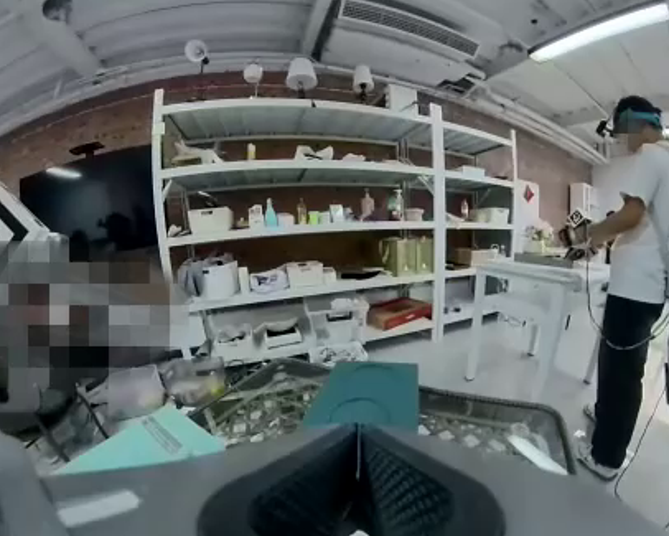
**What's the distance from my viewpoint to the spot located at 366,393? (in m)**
0.34 m.

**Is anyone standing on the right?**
Yes, a person in a white T-shirt is standing there.

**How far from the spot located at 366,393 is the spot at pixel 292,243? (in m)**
My estimate is 1.98 m.

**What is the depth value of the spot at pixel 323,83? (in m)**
2.13 m or so.

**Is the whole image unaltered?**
No, an area on the left is pixelated.

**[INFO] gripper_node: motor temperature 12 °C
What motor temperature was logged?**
12 °C

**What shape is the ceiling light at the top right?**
A long, straight strip

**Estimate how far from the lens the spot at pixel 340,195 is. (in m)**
2.27 m or so.

